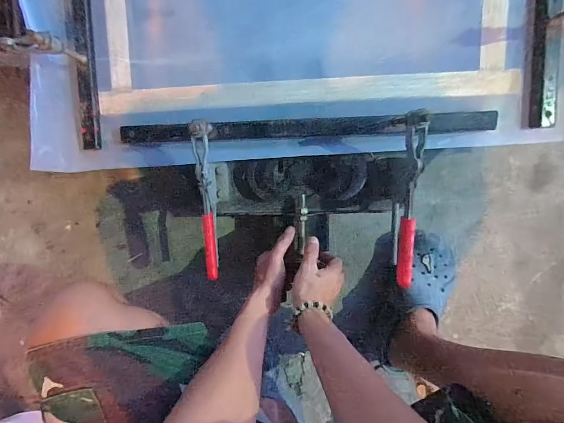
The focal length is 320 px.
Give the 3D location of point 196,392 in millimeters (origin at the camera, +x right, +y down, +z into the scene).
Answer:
(-97, 202, 352)

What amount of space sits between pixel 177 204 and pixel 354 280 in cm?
38.6

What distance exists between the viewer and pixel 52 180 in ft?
2.033

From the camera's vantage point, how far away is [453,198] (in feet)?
2.128

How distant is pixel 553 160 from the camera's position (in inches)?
25.39

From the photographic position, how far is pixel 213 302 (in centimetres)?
65.6

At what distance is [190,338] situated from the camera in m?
0.421

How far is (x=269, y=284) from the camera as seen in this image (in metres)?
0.504

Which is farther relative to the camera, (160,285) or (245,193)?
(160,285)

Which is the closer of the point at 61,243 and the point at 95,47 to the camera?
the point at 95,47

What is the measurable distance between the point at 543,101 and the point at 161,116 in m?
0.599

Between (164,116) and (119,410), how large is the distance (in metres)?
0.432

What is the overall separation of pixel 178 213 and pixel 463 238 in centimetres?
55.5

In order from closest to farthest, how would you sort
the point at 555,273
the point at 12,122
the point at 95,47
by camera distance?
the point at 95,47 < the point at 12,122 < the point at 555,273

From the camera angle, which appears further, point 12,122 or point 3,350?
point 3,350

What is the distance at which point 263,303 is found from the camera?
48.5cm

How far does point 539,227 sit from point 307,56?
53.8 cm

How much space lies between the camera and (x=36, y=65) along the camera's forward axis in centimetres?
46.4

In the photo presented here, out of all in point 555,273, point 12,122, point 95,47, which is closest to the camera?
point 95,47

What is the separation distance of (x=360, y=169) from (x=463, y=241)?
0.266 m

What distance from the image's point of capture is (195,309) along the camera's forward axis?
0.651 meters

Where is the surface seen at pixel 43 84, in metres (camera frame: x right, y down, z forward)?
(-0.378, -0.202, 0.473)

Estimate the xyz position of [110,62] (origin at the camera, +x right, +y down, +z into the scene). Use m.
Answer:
(-0.292, -0.253, 0.519)
